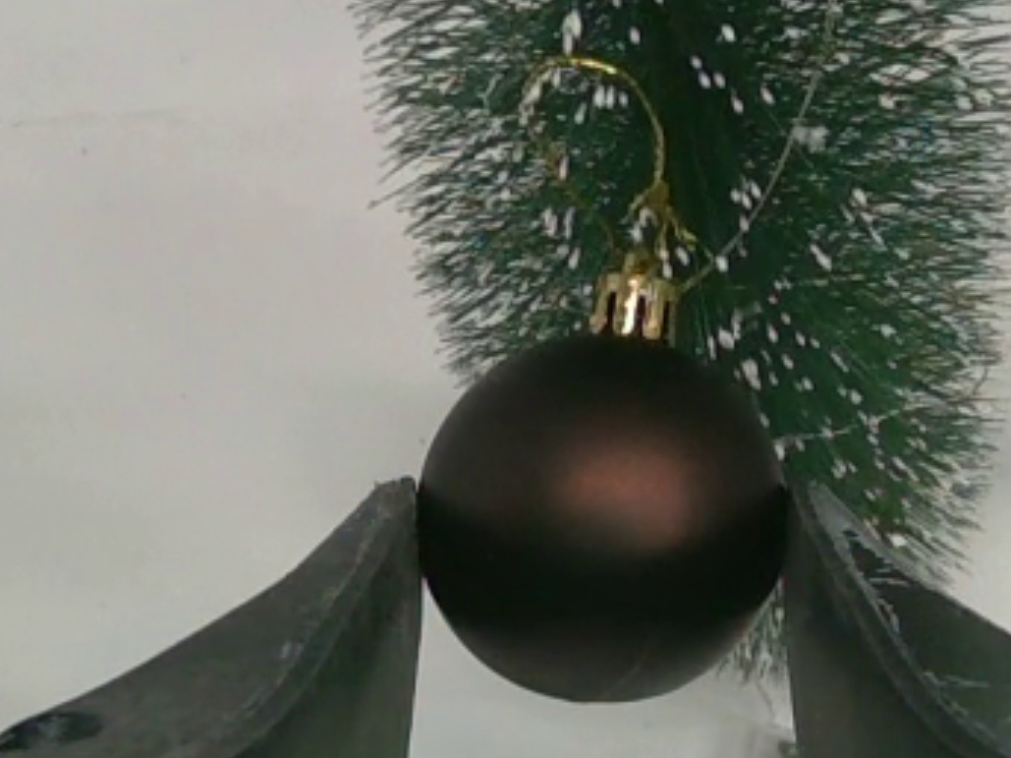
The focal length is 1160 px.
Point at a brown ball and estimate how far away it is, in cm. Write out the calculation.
Position in the image: (602, 517)
Endpoints: (498, 670), (701, 366)
Span in the image = √((701 - 498)² + (670 - 366)²) = 366 px
Actual span ≈ 4.4 cm
Depth = focal length · actual span / span in the image = 1160 · 4.4 / 366 = 13.9 cm
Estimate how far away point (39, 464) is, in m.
0.545
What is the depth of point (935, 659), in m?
0.089
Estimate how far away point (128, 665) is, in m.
0.513
